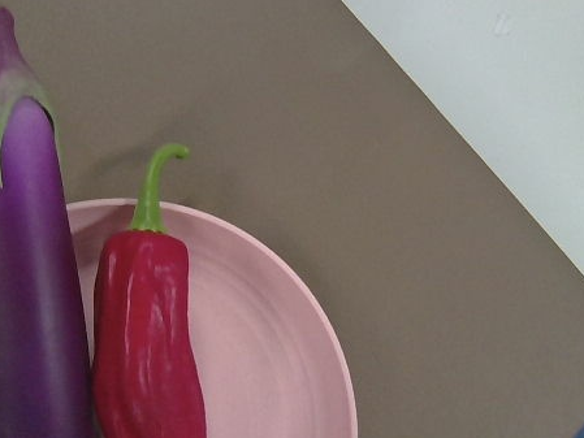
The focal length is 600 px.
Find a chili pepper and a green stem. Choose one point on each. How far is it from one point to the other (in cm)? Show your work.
Chili pepper: pixel (146, 384), depth ≈ 23.5 cm
Green stem: pixel (146, 219), depth ≈ 25.9 cm
Difference across the image ≈ 6.3 cm
Depth difference = 25.9 - 23.5 = 2.4 cm
Total distance = sqrt(difference across the image^2 + depth difference^2) = sqrt(6.3^2 + 2.4^2) = 6.7 cm
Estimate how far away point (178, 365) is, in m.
0.24
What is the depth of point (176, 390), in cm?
24.0
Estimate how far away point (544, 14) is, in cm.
47.4
